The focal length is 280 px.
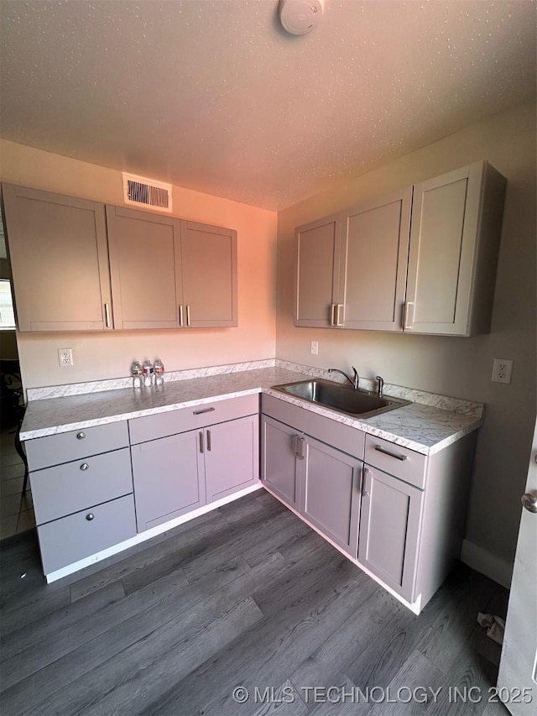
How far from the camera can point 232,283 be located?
92.9 inches

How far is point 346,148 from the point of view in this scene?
1786mm

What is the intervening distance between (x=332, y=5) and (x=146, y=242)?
4.86 feet

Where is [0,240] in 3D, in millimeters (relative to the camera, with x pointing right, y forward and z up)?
(-4110, 4355, 1801)

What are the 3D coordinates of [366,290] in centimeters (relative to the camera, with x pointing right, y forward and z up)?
(63, 182, 44)

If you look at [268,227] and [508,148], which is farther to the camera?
[268,227]

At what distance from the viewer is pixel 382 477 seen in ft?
4.85

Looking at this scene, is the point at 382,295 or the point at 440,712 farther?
the point at 382,295

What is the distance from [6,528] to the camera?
2025mm

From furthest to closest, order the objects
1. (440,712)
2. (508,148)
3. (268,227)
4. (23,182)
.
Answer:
(268,227), (23,182), (508,148), (440,712)

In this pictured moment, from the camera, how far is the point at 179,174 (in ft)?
6.86

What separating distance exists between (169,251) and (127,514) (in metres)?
1.76

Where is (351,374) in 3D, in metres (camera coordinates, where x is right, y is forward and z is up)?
(0.68, 2.32, -0.14)

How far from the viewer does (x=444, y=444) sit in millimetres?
1330

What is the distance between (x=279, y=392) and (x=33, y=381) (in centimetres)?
165

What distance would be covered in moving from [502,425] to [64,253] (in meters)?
2.66

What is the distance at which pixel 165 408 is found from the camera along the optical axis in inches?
71.6

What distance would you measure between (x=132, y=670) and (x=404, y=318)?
6.92 feet

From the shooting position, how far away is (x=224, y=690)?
3.78 ft

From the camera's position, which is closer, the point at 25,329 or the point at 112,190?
the point at 25,329

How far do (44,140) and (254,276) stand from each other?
1733 millimetres

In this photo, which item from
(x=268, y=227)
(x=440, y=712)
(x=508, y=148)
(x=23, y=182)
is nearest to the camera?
(x=440, y=712)

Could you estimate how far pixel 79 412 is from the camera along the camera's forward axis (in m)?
1.68
